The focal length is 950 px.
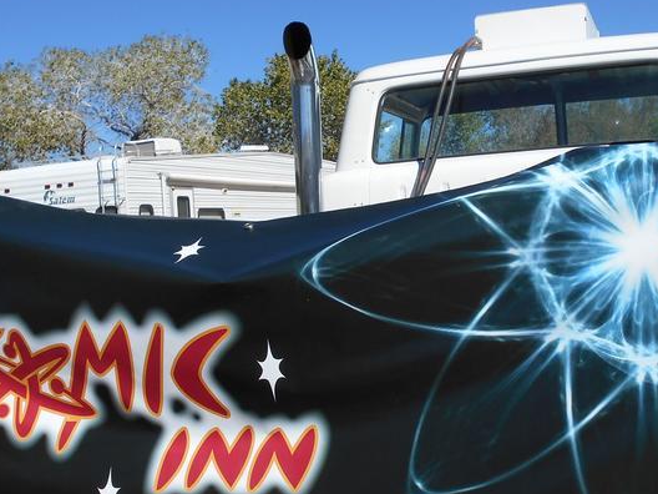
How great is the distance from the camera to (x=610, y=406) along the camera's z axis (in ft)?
6.16

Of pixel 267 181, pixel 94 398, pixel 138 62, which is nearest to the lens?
pixel 94 398

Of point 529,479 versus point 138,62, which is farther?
point 138,62

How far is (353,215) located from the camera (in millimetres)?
2214

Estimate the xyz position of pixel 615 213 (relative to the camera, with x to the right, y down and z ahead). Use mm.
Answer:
(586, -67, 1942)

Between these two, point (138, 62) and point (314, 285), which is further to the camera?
point (138, 62)

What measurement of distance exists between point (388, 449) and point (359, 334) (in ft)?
0.84

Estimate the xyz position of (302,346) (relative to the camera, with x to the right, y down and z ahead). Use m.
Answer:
(-0.06, 0.22, 2.12)

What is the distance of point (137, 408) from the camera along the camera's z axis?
7.31ft

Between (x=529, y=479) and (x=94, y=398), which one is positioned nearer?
(x=529, y=479)

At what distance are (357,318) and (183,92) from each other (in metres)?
35.3

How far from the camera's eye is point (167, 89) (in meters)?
36.2

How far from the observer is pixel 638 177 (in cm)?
195

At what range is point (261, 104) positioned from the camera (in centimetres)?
3430

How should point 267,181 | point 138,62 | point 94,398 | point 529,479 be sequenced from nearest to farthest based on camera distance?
1. point 529,479
2. point 94,398
3. point 267,181
4. point 138,62

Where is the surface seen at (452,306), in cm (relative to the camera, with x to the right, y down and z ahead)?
(26, 13, 202)

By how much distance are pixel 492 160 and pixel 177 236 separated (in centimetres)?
199

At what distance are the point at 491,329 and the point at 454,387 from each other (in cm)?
15

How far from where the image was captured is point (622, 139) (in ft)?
13.6

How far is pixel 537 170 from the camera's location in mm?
2029

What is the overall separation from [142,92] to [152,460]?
1380 inches

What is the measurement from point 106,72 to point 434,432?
3573 cm

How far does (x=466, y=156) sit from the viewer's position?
4173 millimetres
